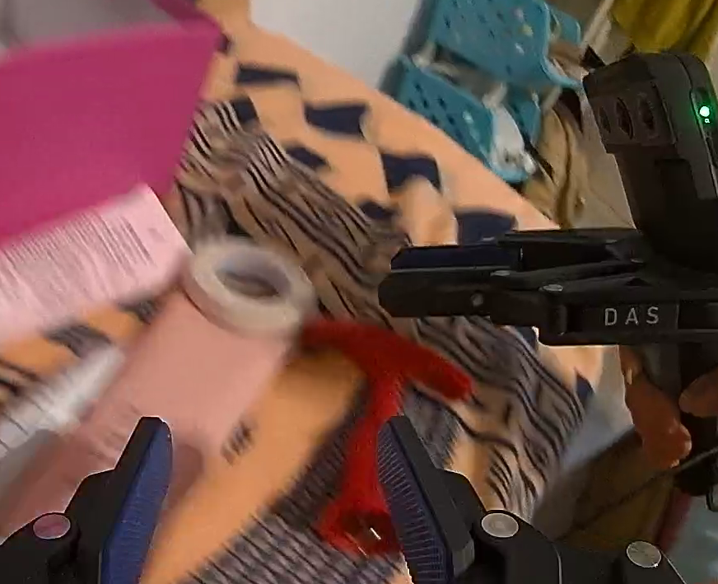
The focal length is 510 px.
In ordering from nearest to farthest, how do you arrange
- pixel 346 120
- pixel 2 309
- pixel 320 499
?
pixel 2 309 < pixel 320 499 < pixel 346 120

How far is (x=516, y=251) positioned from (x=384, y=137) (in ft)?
0.709

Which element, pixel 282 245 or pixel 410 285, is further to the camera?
pixel 282 245

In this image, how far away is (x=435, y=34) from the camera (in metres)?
0.826

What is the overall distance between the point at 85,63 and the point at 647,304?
21.0 centimetres

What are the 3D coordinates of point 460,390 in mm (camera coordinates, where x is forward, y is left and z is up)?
(243, -51, -48)

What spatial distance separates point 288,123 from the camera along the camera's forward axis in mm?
358

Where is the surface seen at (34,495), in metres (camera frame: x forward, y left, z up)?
(0.114, 0.090, -0.059)

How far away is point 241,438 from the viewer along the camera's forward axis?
0.610 ft

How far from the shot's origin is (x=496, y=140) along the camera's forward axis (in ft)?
2.819

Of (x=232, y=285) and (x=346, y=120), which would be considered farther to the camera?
(x=346, y=120)

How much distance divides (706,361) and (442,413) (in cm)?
12.8

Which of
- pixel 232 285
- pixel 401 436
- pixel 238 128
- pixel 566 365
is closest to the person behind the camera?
pixel 401 436

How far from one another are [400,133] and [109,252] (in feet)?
0.970

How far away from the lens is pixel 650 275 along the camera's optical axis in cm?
16.4

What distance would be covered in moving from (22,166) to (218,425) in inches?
4.79

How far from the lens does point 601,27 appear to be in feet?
3.072

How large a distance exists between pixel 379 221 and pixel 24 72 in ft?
0.746

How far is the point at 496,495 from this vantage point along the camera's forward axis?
8.22 inches

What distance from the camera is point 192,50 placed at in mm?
187

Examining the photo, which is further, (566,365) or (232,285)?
(566,365)

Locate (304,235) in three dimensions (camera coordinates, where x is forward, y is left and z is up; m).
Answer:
(0.282, 0.030, 0.031)

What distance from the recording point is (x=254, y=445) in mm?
187
